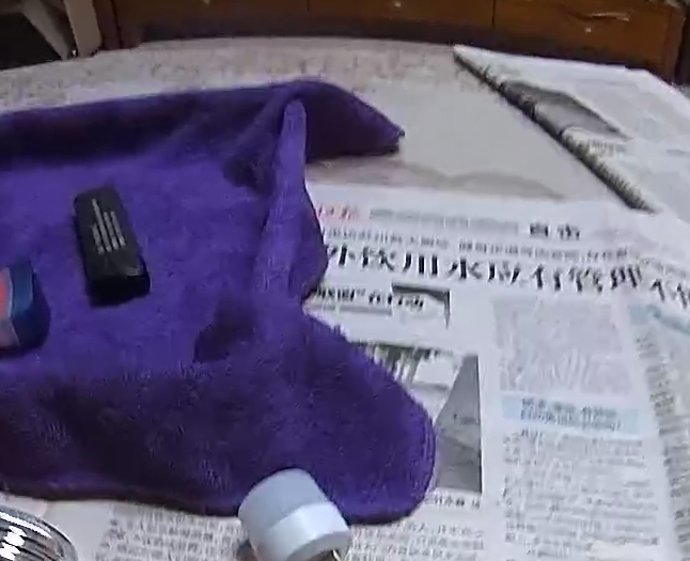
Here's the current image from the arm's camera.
[request] So how far is pixel (x=16, y=35) from pixel (x=531, y=326)?
A) 349 centimetres B) 227 centimetres
[reply] B) 227 centimetres
[request] Which is closer to the camera if you compare pixel (x=347, y=103) and pixel (x=16, y=35)?
A) pixel (x=347, y=103) B) pixel (x=16, y=35)
[reply] A) pixel (x=347, y=103)
[request] For this image, determine the depth of pixel (x=549, y=494).
A) 18 centimetres B) 9 centimetres C) 5 centimetres
[reply] A) 18 centimetres
[request] Is pixel (x=531, y=326) less than 48 centimetres out from the lens?
A) Yes B) No
[reply] A) Yes
[request] Can you tell me which is farther away, pixel (x=569, y=127) or pixel (x=428, y=293)?
A) pixel (x=428, y=293) B) pixel (x=569, y=127)
[reply] B) pixel (x=569, y=127)
[request] Can you tell how far pixel (x=120, y=521) is from the camera?
A) 67 centimetres B) 17 centimetres C) 33 centimetres D) 135 centimetres
[reply] B) 17 centimetres
